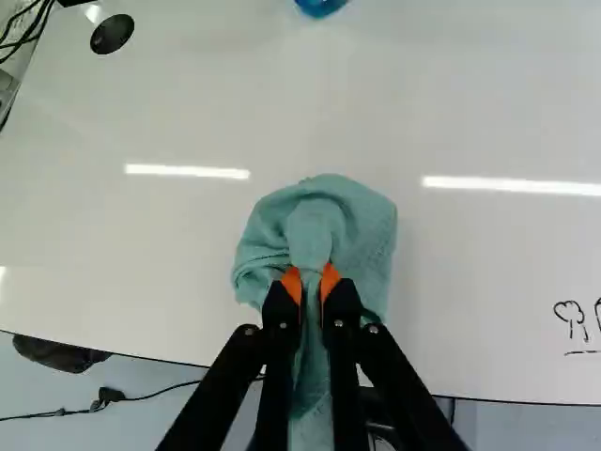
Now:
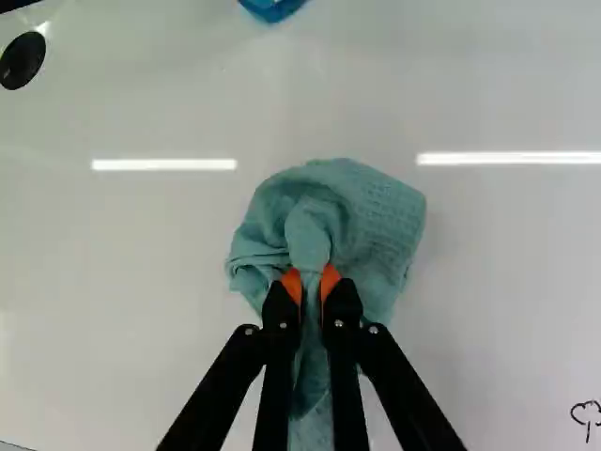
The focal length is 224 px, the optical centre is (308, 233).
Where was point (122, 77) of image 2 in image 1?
[200, 51]
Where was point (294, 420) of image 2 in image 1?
moved
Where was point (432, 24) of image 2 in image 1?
[443, 24]
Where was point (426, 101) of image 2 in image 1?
[439, 75]
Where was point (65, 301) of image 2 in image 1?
[130, 217]
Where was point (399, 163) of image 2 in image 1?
[417, 117]
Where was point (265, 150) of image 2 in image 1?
[311, 106]
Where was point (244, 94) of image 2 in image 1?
[297, 66]
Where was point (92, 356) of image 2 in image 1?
[148, 263]
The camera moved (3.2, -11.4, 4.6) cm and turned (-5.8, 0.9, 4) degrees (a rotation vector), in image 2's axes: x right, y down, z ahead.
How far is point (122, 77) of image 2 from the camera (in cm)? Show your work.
Match in image 1: (200, 51)
Lens distortion: small
Corrected for the turn = (200, 51) rotated by (5.8, -0.9, -4) degrees = (171, 17)
Shift in y = 17 - 77 = -60 px
Pixels from centre = 17 - 233 = -216 px
Depth = (focal length · move down - pixels from centre · move ahead) / shift = (224 · (-11.4) - (-216) · 4.6) / (-60) = (-2553.6 - (-993.6)) / (-60) = -1560 / (-60) = 26.0 cm
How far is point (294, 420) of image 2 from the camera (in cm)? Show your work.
Match in image 1: it moved, so can't triangulate
Estimated depth ≈ 13.2 cm
